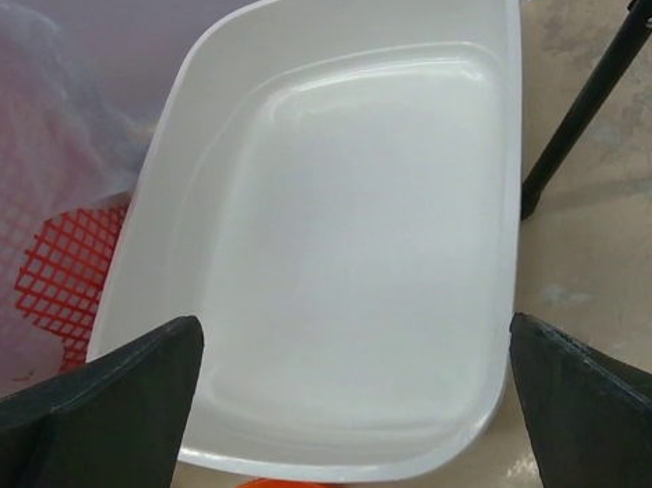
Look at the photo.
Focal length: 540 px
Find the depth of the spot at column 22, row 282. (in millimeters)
About 333 mm.
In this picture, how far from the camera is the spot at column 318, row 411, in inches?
It's roughly 14.2 in from the lens.
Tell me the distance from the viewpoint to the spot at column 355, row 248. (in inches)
I'd say 16.0 in.
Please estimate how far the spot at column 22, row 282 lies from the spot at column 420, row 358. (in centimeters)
Approximately 24.9 cm.
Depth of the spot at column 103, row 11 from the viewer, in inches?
Its depth is about 20.3 in.
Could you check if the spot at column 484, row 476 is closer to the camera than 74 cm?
yes
